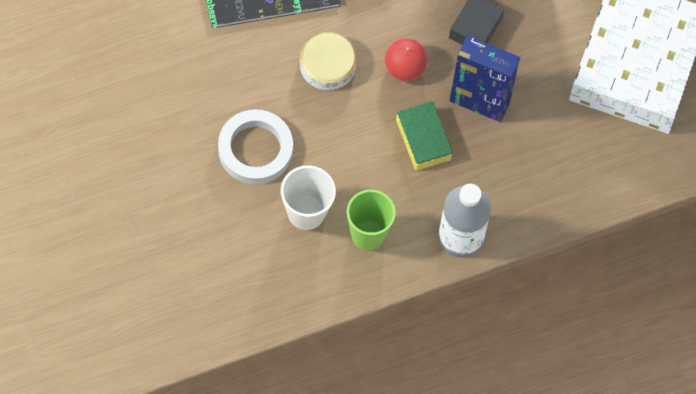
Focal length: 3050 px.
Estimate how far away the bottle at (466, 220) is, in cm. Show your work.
Physical size: about 6.5 cm
Opposite edges: (442, 216), (487, 225)
Size in the image = sqrt((487 - 442)^2 + (225 - 216)^2) = 46 px
Depth = focal length * physical size / size in the image = 3050 * 6.5 / 46 = 431.0 cm
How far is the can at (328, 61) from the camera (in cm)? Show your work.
Physical size: about 8.9 cm
Opposite edges: (328, 32), (328, 89)
Size in the image = 89 - 32 = 57 px
Depth = focal length * physical size / size in the image = 3050 * 8.9 / 57 = 476.2 cm
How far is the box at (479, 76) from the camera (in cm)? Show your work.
Physical size: about 9.0 cm
Opposite edges: (456, 67), (512, 90)
Size in the image = sqrt((512 - 456)^2 + (90 - 67)^2) = 61 px
Depth = focal length * physical size / size in the image = 3050 * 9.0 / 61 = 450.0 cm
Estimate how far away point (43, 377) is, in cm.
441.3
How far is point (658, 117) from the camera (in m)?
4.56
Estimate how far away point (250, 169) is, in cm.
452.4
